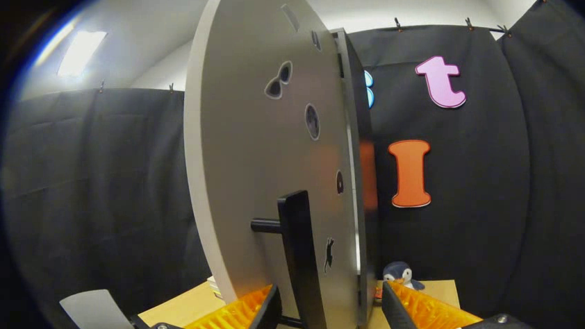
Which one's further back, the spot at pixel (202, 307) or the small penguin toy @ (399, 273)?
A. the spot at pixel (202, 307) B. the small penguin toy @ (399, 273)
A. the spot at pixel (202, 307)

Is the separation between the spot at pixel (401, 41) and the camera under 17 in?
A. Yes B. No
B. No

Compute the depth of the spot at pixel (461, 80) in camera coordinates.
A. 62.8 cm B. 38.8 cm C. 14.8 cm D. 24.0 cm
A. 62.8 cm

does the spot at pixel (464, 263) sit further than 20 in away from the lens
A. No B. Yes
B. Yes

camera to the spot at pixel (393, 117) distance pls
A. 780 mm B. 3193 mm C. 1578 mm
A. 780 mm

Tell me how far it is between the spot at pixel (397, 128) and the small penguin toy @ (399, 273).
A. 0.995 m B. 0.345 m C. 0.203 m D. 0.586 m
D. 0.586 m

